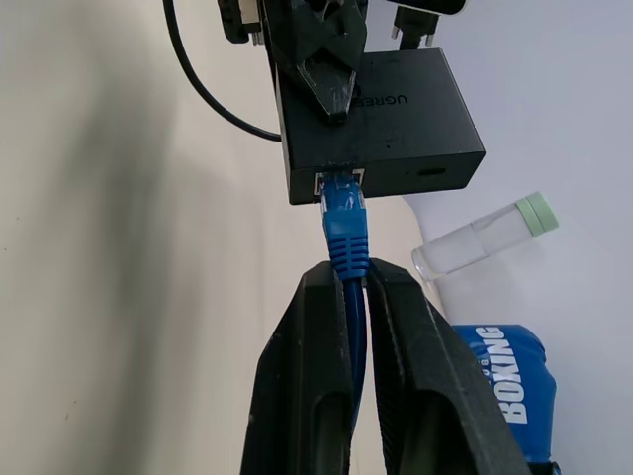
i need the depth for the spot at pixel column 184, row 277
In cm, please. I'd estimate 20.9cm.
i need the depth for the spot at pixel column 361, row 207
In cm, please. I'd estimate 10.1cm.
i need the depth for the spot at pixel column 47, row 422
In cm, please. I'd estimate 12.8cm.
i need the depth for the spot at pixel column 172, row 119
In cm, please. I'd estimate 25.6cm.
